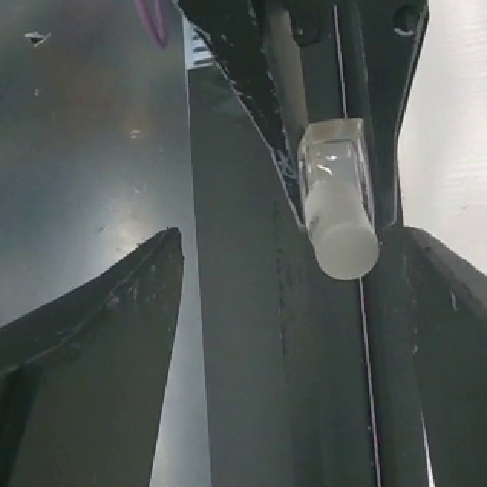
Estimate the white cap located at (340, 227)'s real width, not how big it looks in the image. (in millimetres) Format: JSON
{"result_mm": 15}

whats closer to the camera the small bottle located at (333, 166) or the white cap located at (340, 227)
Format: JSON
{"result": "white cap"}

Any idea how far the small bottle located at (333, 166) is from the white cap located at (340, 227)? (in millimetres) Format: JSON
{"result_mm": 36}

